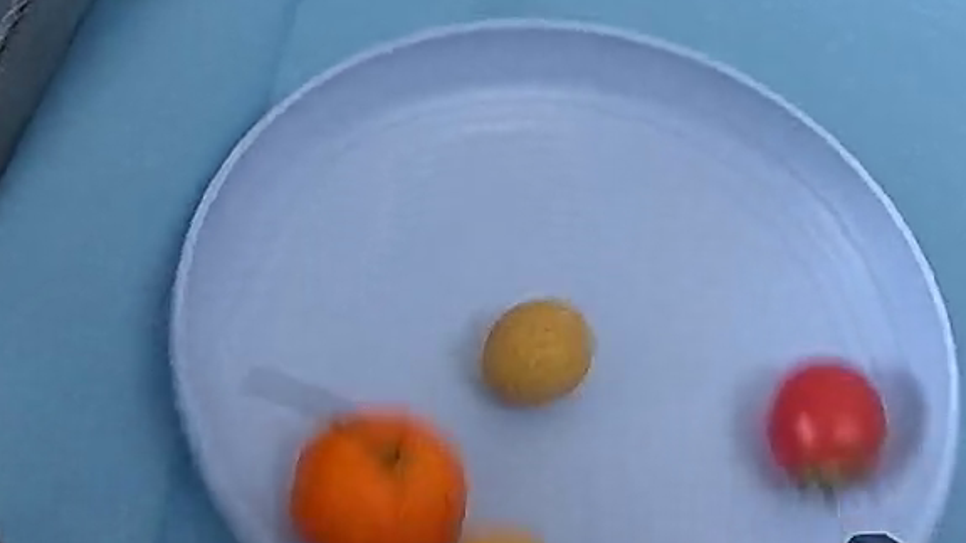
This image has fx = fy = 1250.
Q1. Pushing it toward the image centre, which direction does the red tomato located at (822, 427) go: right or left?
A1. Left

Q2. Which way would a fan aimed from the red tomato located at (822, 427) at the speckled yellow fruit located at (543, 343) push the air, right or left as seen by the camera?
A2. Left

